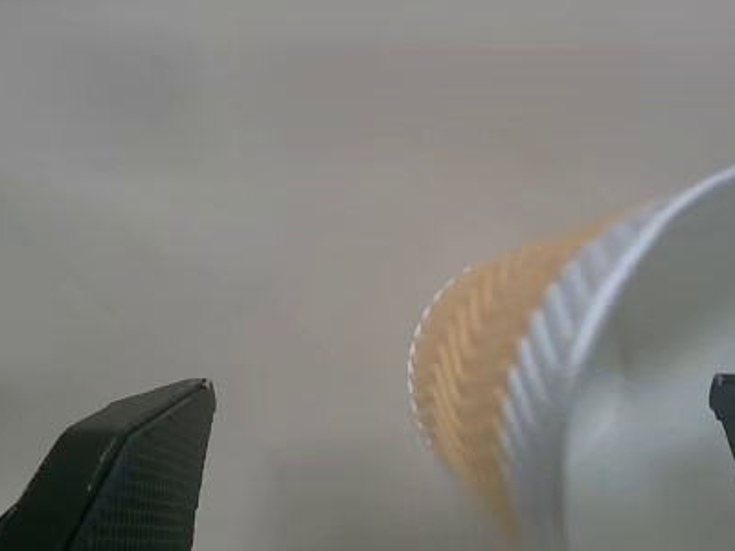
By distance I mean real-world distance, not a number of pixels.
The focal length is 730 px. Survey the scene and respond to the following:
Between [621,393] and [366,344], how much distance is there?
0.06m

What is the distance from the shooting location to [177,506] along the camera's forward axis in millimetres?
87

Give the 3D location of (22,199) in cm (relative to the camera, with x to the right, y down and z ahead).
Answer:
(-6.8, -1.5, 14.7)

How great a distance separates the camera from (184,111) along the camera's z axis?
156 mm

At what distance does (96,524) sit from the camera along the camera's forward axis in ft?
0.21

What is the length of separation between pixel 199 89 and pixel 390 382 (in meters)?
0.07

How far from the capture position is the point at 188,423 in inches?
3.64

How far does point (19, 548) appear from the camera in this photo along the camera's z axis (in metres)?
0.06

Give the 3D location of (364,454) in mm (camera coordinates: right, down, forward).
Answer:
(0, 38, 151)

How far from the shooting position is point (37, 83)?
148 mm

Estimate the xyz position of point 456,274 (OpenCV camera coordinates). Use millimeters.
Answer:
(21, 0, 169)

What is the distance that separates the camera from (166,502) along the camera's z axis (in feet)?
0.27

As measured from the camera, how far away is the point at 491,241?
0.564 feet

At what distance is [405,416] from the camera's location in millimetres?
157
